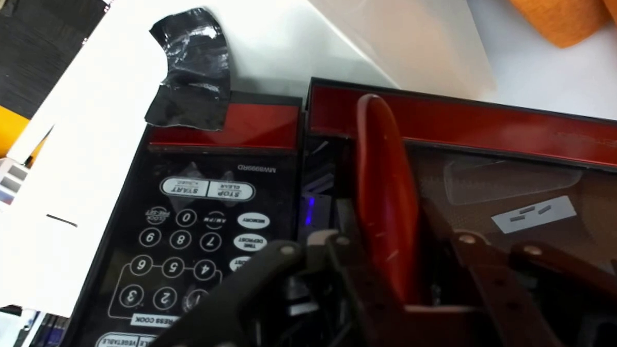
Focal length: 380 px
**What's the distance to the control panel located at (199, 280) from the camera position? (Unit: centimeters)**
Approximately 20.5 cm.

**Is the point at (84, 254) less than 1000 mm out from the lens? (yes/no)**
Yes.

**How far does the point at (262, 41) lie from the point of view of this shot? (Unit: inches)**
Approximately 10.2 in.

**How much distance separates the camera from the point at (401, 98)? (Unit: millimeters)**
Approximately 244 mm.

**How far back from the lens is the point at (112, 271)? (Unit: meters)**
Approximately 0.206 m.

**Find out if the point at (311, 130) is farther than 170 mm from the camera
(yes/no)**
Yes.

